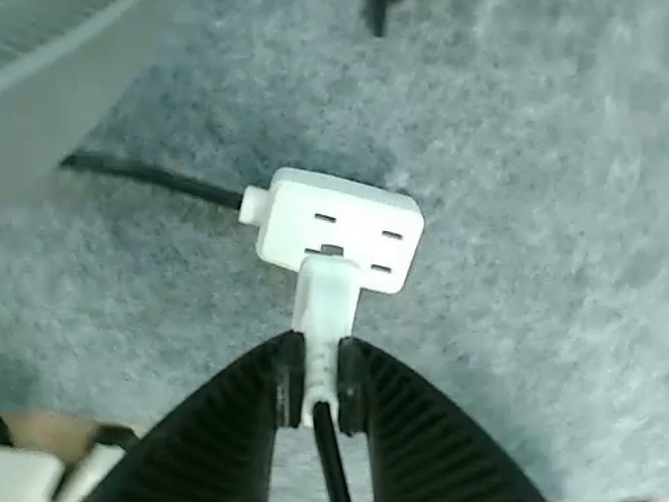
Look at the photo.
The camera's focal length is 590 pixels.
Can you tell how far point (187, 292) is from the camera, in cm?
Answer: Around 21.8 centimeters
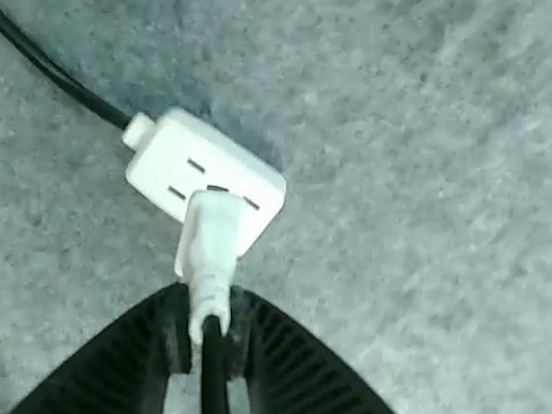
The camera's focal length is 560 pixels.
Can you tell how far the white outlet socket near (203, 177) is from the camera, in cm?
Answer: Around 18.3 centimeters
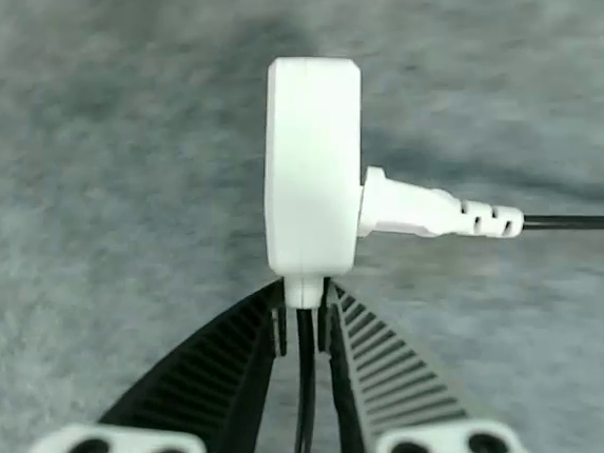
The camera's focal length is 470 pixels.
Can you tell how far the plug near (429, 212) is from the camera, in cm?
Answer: Around 11.1 centimeters
